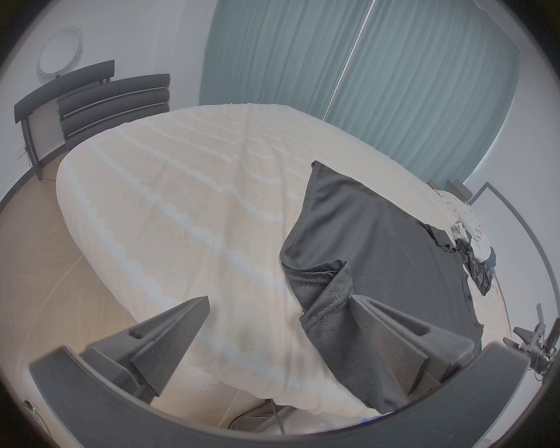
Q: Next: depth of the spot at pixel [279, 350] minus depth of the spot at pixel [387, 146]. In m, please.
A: About -1.142 m.
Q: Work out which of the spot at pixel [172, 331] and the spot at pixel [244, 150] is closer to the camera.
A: The spot at pixel [172, 331].
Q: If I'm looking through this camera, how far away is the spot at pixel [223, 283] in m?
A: About 0.133 m.
